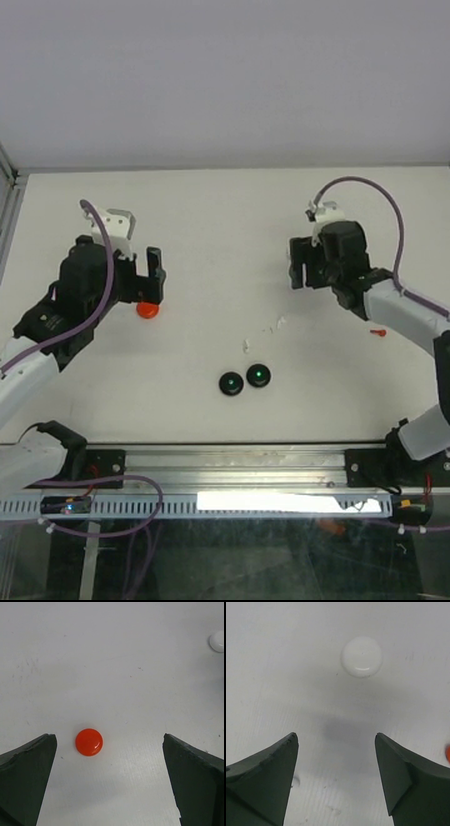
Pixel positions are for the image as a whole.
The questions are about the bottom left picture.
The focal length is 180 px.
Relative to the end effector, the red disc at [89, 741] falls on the left.
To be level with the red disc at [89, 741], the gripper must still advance 9 cm.
